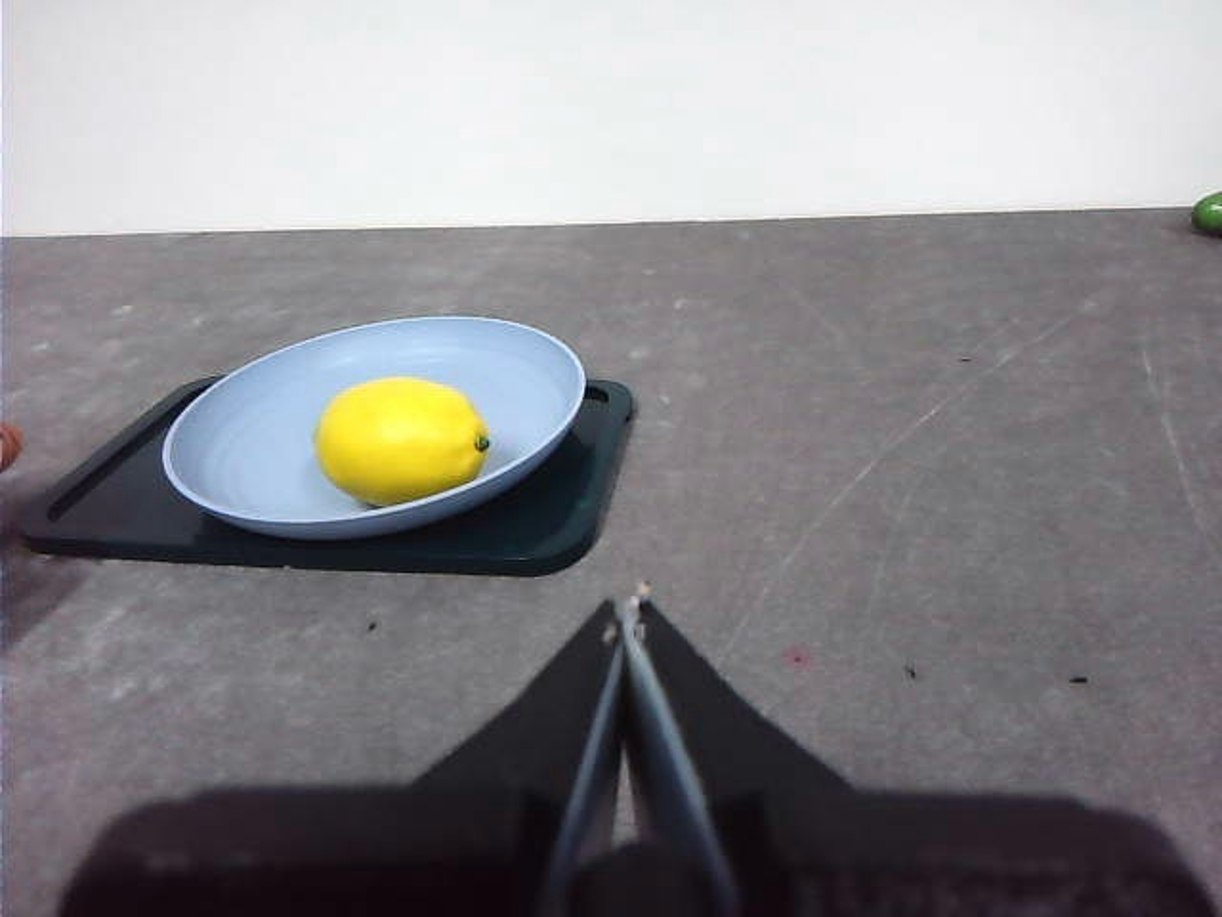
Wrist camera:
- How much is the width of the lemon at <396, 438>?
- 68 millimetres.
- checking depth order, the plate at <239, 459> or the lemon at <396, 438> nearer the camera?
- The lemon.
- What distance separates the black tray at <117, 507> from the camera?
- 404 millimetres.
